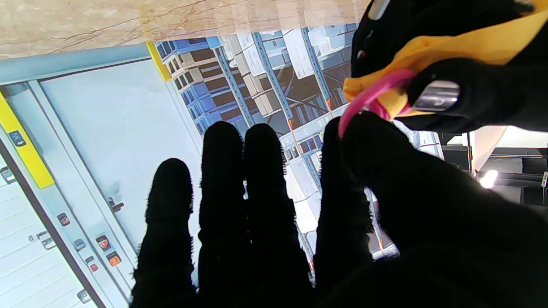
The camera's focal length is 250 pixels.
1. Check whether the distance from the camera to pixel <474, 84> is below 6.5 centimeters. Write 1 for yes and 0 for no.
0
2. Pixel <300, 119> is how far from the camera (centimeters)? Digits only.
57.9
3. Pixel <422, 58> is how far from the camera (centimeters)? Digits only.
9.8
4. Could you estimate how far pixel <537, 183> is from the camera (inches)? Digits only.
136.5
